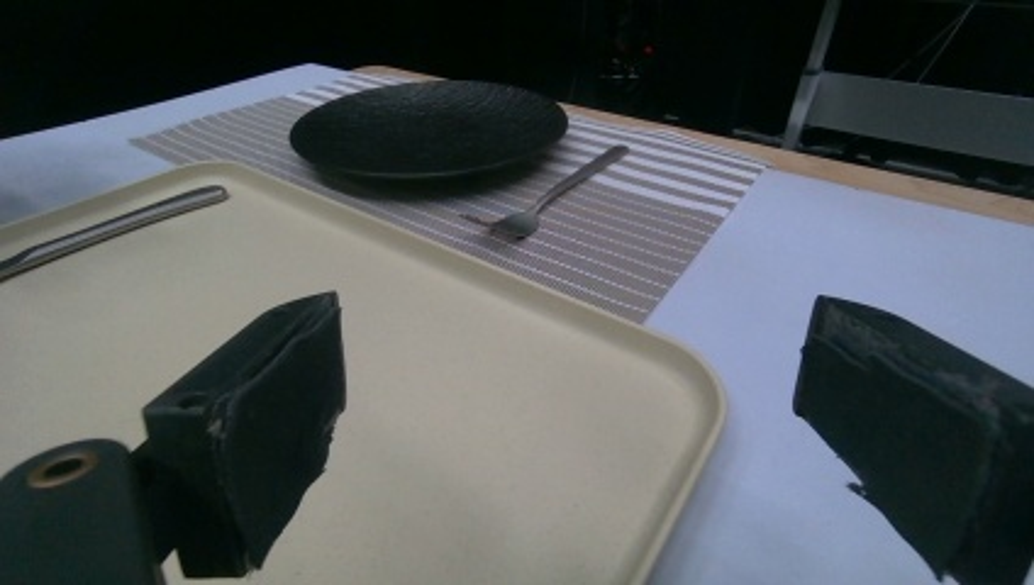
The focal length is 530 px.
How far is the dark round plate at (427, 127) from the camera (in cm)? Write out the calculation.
Real size ≈ 20.4 cm
Edge pixels: (293, 129), (566, 129)
Size in pixels = 566 - 293 = 273 px
Depth = focal length * real size / size in pixels = 530 * 20.4 / 273 = 39.6 cm
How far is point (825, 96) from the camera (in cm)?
143.1
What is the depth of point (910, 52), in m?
1.387
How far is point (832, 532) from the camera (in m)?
0.165
